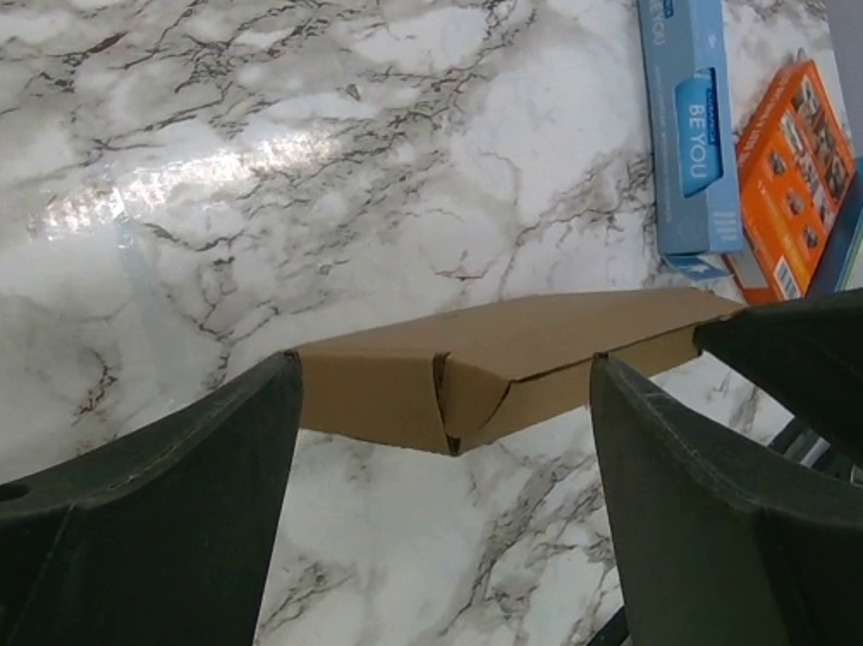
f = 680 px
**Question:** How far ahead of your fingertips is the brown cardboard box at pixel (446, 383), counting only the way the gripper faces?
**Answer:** About 0.5 cm.

